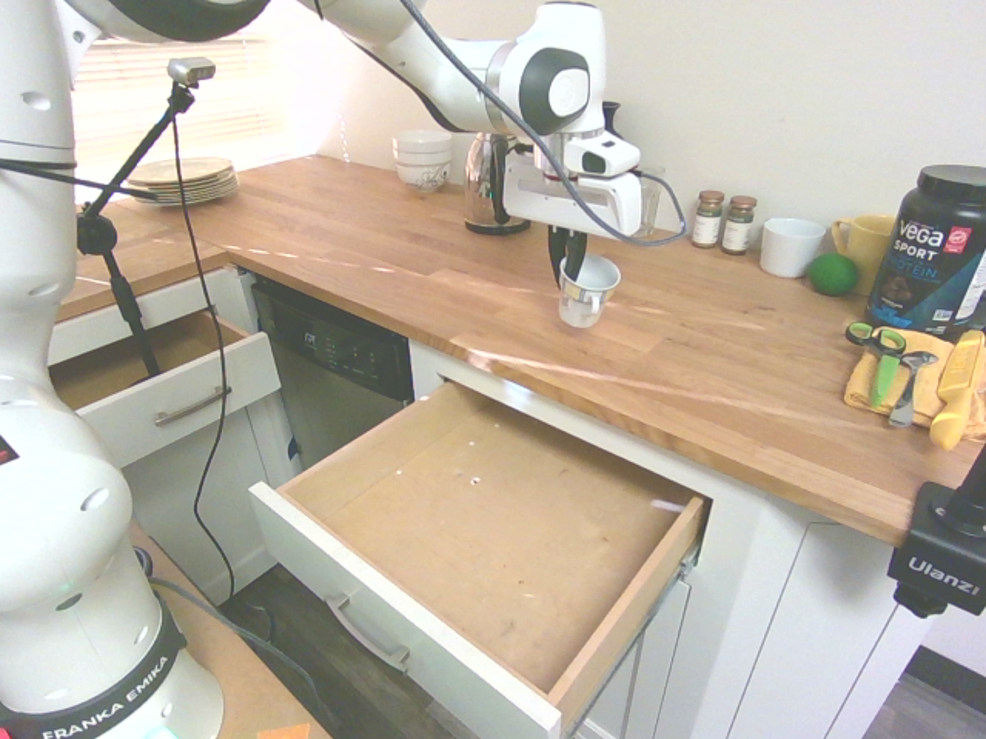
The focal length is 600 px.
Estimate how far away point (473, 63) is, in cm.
63.4
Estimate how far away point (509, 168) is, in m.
0.805
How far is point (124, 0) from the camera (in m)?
0.303
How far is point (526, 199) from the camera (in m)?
0.809
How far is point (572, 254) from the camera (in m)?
0.807
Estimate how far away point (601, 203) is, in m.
0.733
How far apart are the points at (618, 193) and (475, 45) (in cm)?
22.5
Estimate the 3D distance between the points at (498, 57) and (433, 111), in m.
0.106
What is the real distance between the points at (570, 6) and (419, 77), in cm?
17.6
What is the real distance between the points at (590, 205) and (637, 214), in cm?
5.7
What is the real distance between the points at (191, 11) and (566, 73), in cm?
40.2
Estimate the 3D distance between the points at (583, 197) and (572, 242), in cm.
6.6
